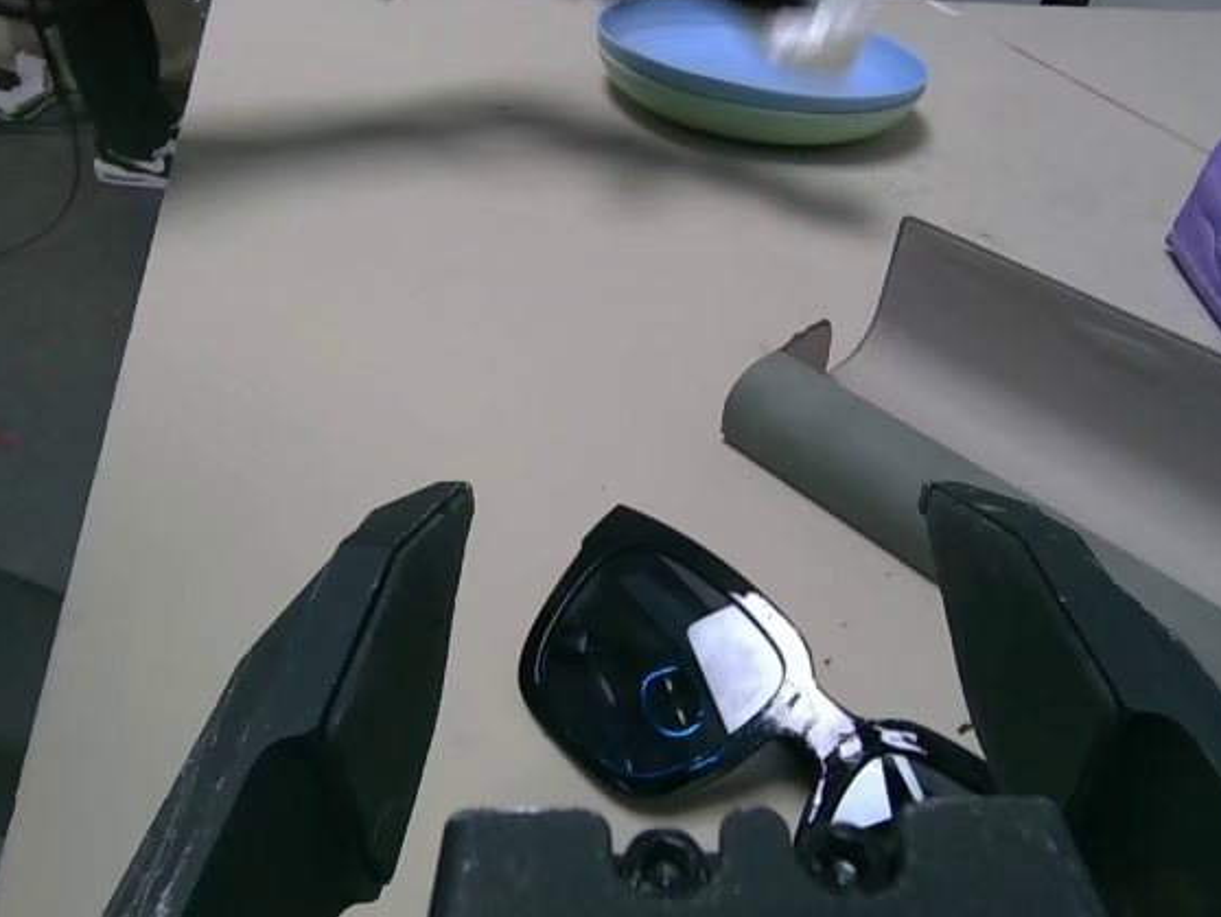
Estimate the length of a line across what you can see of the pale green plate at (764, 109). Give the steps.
Real span: about 14.9 cm
Edges: (615, 87), (887, 128)
Apparent span = sqrt((887 - 615)^2 + (128 - 87)^2) = 275 px
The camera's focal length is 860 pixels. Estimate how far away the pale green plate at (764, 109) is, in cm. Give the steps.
Depth = focal length * real span / apparent span = 860 * 14.9 / 275 = 46.6 cm
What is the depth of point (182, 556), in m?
0.204
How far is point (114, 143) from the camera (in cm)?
179.2
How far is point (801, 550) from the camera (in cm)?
23.2
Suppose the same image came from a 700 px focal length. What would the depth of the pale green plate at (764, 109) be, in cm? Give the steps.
Depth = focal length * real span / apparent span = 700 * 14.9 / 275 = 37.9 cm
